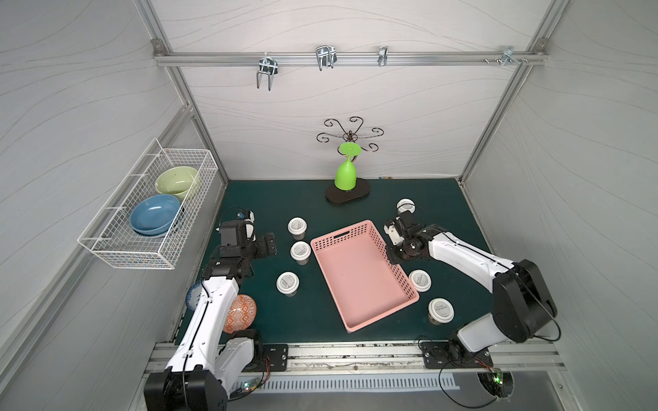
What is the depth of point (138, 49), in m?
0.73
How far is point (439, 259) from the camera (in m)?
0.61
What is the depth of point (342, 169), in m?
0.92
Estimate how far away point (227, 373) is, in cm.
50.2
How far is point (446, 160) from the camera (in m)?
1.20
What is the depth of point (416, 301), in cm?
78.5
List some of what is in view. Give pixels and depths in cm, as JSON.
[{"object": "aluminium top rail", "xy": [160, 58], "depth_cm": 78.6}, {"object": "dark oval stand base", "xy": [334, 195], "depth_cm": 117.0}, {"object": "blue bowl", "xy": [154, 215], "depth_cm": 66.4}, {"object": "aluminium base rail", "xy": [303, 357], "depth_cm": 76.4}, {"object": "green upside-down wine glass", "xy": [345, 174], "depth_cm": 92.4}, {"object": "metal hook", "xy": [508, 54], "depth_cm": 78.2}]
